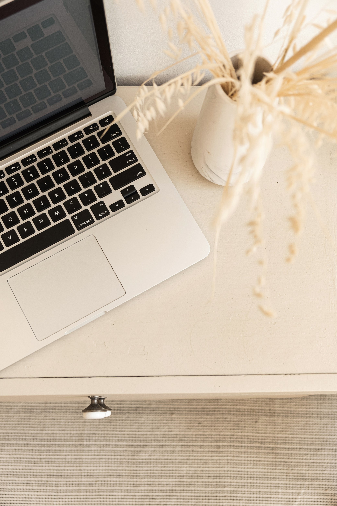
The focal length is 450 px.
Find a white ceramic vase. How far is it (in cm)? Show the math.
Pixel: (220, 138)
Edge pixels: (225, 183), (232, 58)
Apparent span = sqrt((232 - 225)**2 + (183 - 58)**2) = 125 px
Physical span ~ 12.4 cm
Distance = focal length * physical span / apparent span = 450 * 12.4 / 125 = 44.6 cm
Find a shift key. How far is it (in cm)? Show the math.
Pixel: (127, 176)
Edge pixels: (111, 185), (143, 168)
Apparent span = sqrt((143 - 111)**2 + (185 - 168)**2) = 36 px
Physical span ~ 4.1 cm
Distance = focal length * physical span / apparent span = 450 * 4.1 / 36 = 51.2 cm
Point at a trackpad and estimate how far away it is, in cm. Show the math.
Pixel: (65, 288)
Edge pixels: (23, 311), (109, 263)
Apparent span = sqrt((109 - 23)**2 + (311 - 263)**2) = 98 px
Physical span ~ 10.9 cm
Distance = focal length * physical span / apparent span = 450 * 10.9 / 98 = 50.1 cm
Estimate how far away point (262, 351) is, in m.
0.502
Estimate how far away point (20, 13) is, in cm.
40.1
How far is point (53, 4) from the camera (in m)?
0.409
